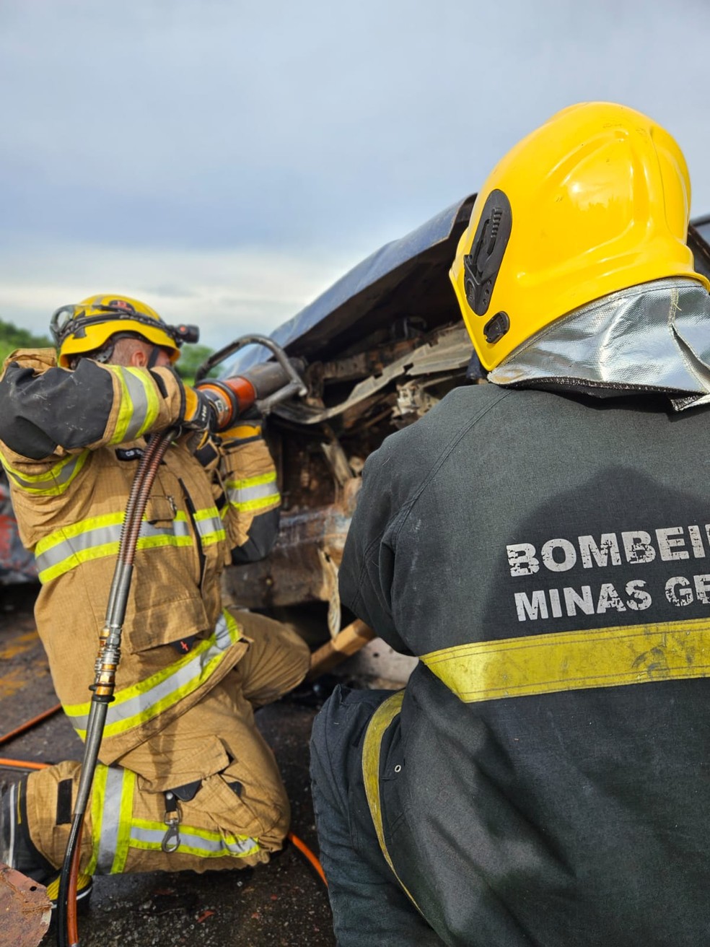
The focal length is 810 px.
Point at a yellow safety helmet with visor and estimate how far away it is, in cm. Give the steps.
Position in the image: (112, 322)
Opposite edges: (50, 325), (198, 330)
Size in pixels = √((198 - 50)² + (330 - 325)²) = 148 px
Actual size ≈ 33.0 cm
Distance = focal length · actual size / size in pixels = 810 · 33.0 / 148 = 180.6 cm
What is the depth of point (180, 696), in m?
1.61
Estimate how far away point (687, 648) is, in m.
0.97
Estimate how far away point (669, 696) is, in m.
0.97
